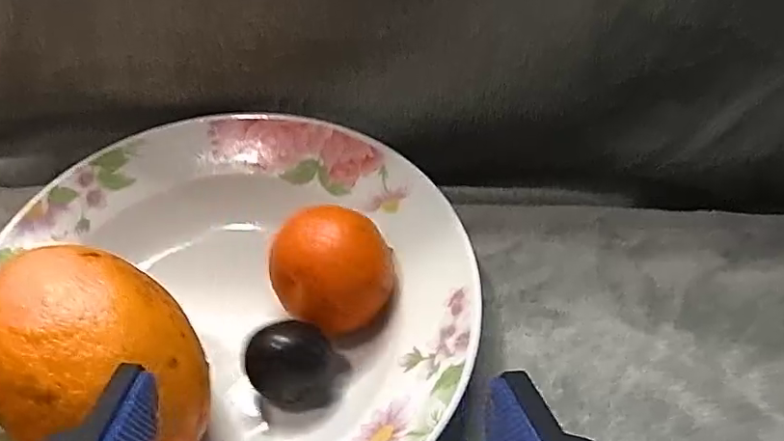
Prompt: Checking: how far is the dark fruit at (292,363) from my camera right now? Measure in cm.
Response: Approximately 16.5 cm.

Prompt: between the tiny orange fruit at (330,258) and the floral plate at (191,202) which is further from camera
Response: The floral plate is further away.

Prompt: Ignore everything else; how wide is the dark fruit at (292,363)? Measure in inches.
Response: I'd put it at 1.1 in.

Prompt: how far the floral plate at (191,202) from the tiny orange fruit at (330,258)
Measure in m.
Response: Approximately 0.083 m.

